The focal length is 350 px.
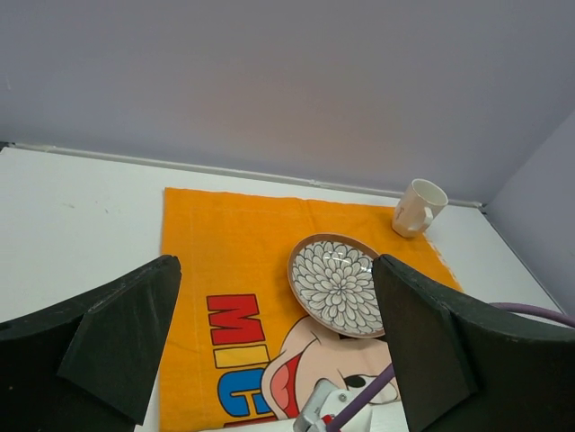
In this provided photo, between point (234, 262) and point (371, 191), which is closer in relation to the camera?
point (234, 262)

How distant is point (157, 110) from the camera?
64.8 cm

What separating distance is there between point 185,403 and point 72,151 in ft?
1.66

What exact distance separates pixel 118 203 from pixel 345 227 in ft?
1.40

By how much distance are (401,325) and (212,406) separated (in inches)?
14.40

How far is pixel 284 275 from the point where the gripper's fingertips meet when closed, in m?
0.44

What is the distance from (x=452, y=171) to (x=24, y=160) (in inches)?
36.29

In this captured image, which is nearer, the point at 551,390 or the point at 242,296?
the point at 551,390

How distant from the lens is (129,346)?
0.10 m

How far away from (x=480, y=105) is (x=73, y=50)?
793 mm

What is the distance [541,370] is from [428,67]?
74.5cm

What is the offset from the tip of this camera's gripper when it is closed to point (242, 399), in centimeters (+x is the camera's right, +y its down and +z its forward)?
(-5.2, 19.9, 27.4)

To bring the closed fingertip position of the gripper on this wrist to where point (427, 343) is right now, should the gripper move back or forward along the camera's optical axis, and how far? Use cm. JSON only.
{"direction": "back", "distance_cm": 5.4}

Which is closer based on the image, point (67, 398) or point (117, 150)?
point (67, 398)

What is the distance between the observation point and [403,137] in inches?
31.21

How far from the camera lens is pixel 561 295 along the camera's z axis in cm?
81.2

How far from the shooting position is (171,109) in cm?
65.1

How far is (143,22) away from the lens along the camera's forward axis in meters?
0.54

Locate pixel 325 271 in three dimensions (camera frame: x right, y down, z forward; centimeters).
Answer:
(6.2, 8.6, 60.9)

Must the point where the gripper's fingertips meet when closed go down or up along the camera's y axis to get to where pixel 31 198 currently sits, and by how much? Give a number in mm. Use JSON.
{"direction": "up", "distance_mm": 52}

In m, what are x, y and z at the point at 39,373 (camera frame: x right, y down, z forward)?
(-0.049, 0.030, 0.068)

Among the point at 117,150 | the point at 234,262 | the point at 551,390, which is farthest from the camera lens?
the point at 117,150

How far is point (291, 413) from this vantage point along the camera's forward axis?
429 millimetres

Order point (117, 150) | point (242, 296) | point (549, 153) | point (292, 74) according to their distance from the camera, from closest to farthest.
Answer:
1. point (242, 296)
2. point (292, 74)
3. point (117, 150)
4. point (549, 153)

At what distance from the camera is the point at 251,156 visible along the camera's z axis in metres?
0.76

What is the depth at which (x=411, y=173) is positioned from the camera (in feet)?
2.88

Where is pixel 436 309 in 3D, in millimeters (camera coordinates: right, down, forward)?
(37, 22, 89)
